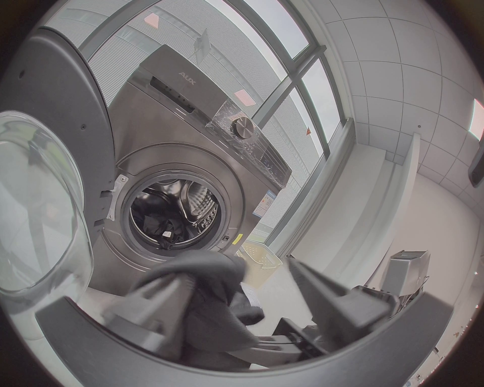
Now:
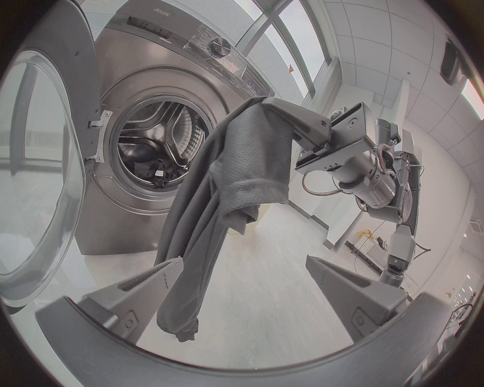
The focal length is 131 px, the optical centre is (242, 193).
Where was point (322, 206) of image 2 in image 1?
[330, 268]
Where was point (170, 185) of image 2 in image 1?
[174, 248]
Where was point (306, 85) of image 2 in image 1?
[322, 147]
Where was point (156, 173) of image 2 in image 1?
[164, 233]
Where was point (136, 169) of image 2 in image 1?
[145, 223]
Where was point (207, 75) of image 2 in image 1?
[226, 157]
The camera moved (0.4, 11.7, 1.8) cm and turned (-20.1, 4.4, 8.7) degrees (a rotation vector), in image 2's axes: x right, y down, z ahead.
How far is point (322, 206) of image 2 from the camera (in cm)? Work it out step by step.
Match in image 1: (330, 268)
Lens distortion: too large to triangulate
Estimated depth ≈ 233.9 cm
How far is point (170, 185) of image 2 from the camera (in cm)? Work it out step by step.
Match in image 1: (174, 248)
Lens distortion: too large to triangulate
Estimated depth ≈ 45.8 cm
